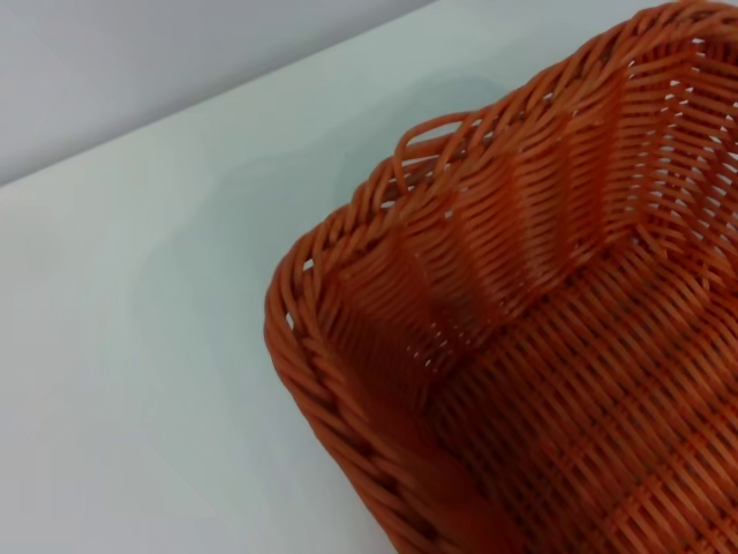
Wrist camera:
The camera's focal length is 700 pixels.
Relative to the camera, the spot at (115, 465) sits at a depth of 27.1 cm.
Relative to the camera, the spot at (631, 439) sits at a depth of 25.3 cm.
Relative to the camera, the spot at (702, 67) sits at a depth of 24.2 cm.
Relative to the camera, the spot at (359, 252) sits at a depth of 21.2 cm.
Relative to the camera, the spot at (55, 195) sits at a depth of 33.5 cm.
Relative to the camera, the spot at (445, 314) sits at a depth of 25.9 cm.
